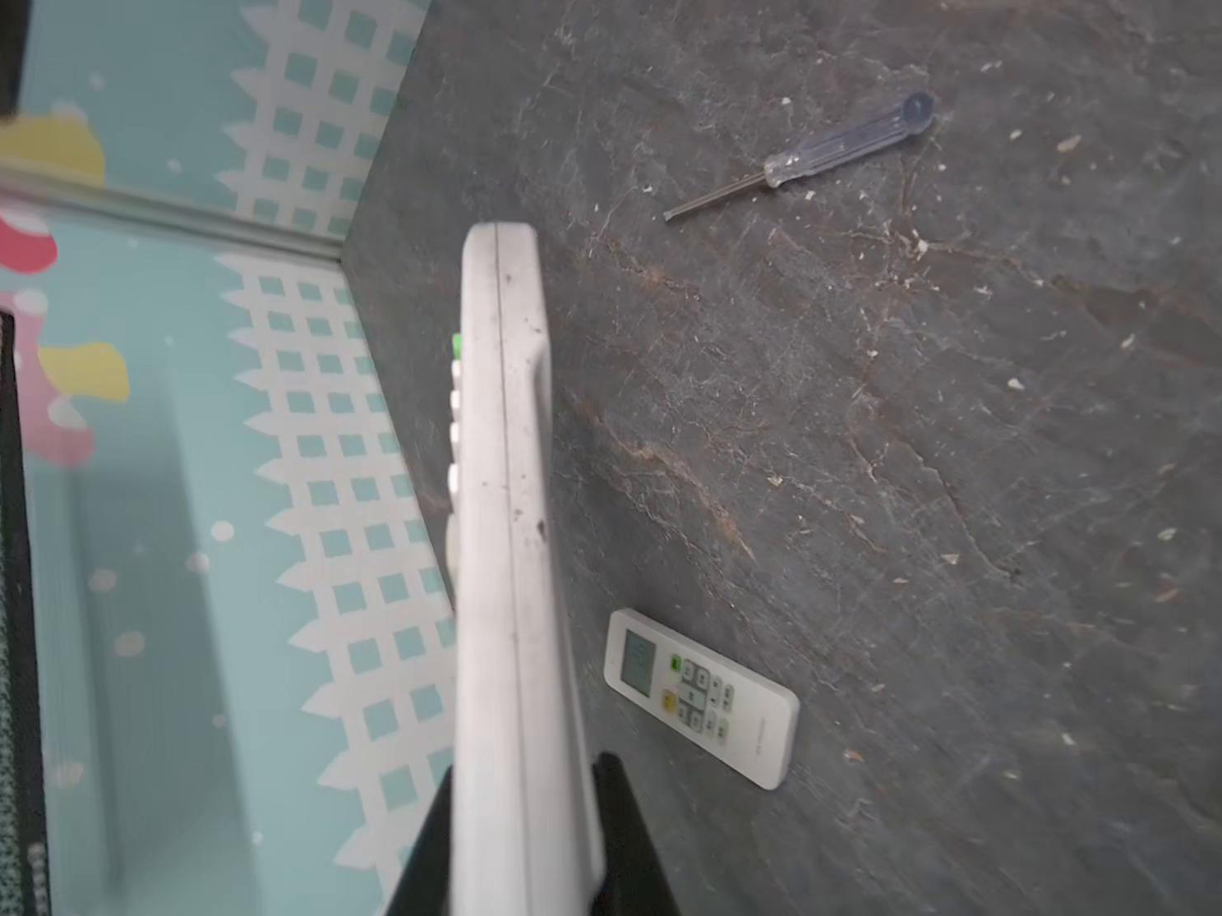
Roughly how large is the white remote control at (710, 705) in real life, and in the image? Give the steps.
True span ≈ 12.9 cm
Edges: (606, 652), (791, 746)
Apparent span = sqrt((791 - 606)^2 + (746 - 652)^2) = 208 px
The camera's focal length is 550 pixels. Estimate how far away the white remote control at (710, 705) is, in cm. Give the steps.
Distance = focal length * true span / apparent span = 550 * 12.9 / 208 = 34.1 cm
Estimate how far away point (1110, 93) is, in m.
0.211
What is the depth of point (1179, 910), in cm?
20.8
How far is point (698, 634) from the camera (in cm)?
36.2
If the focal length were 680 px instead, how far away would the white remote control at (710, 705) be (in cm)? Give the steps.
Distance = focal length * true span / apparent span = 680 * 12.9 / 208 = 42.2 cm
